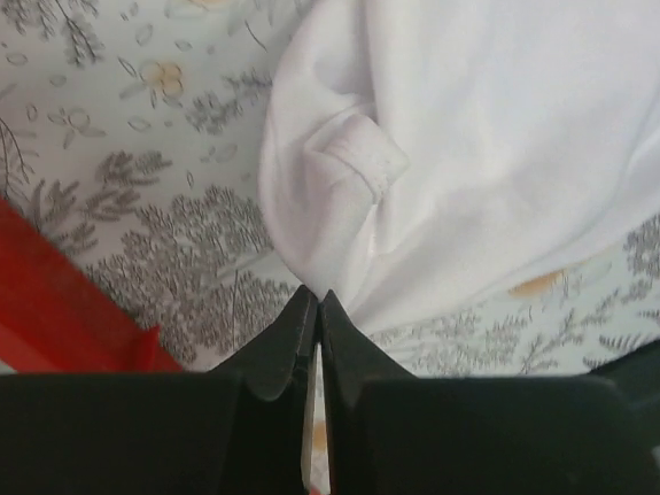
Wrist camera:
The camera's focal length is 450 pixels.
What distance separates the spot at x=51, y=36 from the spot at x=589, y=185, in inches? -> ~9.2 in
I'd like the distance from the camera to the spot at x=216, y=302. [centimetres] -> ~24.1 cm
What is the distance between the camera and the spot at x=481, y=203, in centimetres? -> ~19.2 cm
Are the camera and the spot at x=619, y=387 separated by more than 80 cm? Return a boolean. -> false
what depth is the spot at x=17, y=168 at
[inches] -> ~7.4 in
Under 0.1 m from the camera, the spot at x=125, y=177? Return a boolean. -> false
